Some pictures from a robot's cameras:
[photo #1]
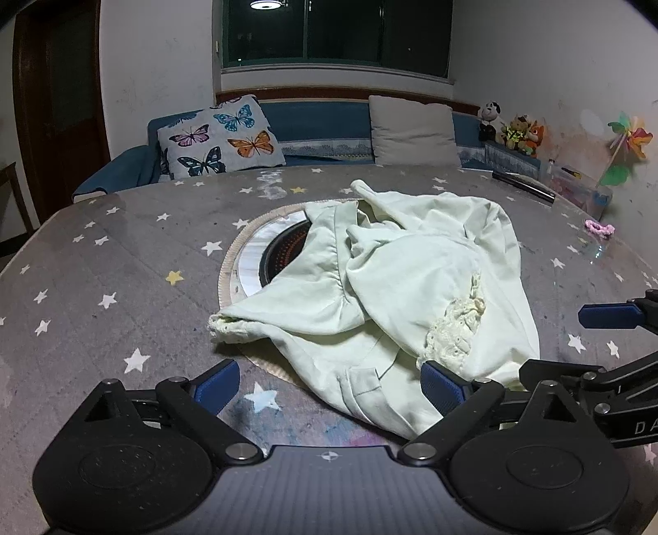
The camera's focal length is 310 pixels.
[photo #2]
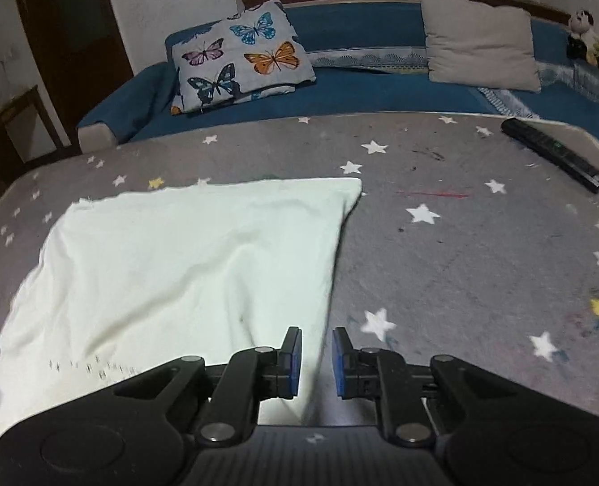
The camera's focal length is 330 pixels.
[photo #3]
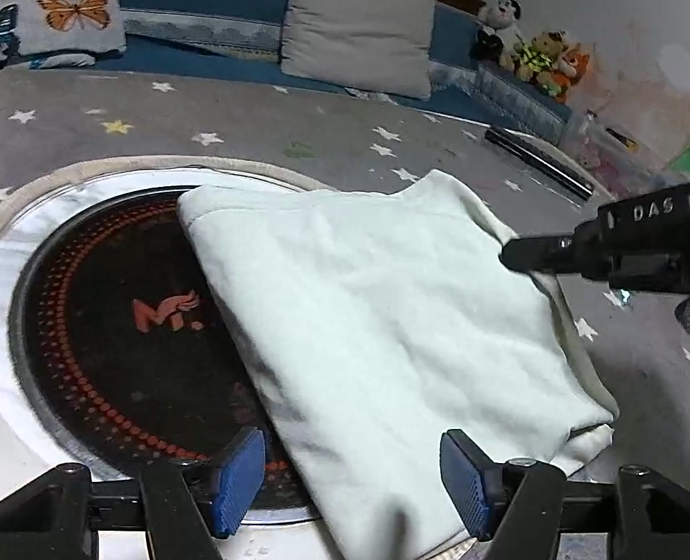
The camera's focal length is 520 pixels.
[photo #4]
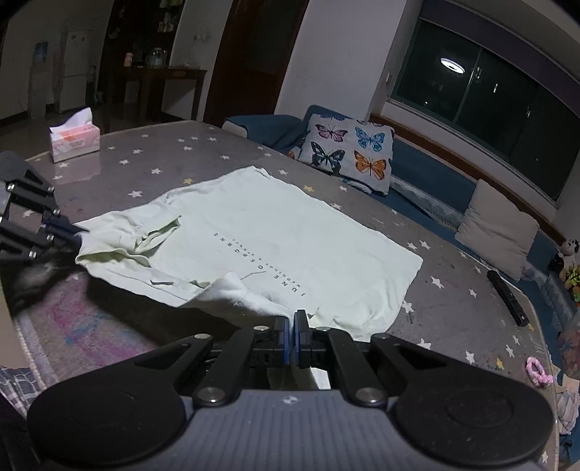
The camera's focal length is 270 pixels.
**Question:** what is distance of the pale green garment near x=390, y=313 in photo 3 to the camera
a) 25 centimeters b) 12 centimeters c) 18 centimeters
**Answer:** a) 25 centimeters

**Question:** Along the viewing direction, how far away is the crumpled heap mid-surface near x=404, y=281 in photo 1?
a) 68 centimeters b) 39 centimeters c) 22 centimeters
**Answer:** c) 22 centimeters

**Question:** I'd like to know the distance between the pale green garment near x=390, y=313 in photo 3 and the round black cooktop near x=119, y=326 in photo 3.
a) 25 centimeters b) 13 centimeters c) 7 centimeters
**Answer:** b) 13 centimeters

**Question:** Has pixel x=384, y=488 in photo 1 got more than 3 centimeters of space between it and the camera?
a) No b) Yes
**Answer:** b) Yes

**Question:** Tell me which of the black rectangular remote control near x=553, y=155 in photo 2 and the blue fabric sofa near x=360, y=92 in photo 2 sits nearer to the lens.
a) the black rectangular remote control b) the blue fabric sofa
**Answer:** a) the black rectangular remote control

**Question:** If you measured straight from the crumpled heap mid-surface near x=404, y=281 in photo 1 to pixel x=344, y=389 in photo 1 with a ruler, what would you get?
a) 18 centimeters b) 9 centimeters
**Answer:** b) 9 centimeters

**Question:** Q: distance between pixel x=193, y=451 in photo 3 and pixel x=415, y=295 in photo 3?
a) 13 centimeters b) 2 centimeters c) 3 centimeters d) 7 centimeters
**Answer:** a) 13 centimeters

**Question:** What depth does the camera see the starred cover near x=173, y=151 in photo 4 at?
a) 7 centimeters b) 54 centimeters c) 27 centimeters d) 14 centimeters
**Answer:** b) 54 centimeters

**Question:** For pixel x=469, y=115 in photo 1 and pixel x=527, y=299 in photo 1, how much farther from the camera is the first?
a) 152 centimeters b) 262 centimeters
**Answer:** a) 152 centimeters

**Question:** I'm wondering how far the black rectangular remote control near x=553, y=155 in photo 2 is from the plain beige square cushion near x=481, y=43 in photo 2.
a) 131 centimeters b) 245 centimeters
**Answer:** a) 131 centimeters

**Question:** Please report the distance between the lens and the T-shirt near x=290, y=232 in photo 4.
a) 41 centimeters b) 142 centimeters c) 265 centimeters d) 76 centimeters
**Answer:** a) 41 centimeters

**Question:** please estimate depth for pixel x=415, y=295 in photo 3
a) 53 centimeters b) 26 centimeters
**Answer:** b) 26 centimeters

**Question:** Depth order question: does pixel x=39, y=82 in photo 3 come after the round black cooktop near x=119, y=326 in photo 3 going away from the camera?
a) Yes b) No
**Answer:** a) Yes

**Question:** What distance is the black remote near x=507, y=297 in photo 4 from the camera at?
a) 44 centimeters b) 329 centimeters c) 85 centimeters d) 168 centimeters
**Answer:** a) 44 centimeters

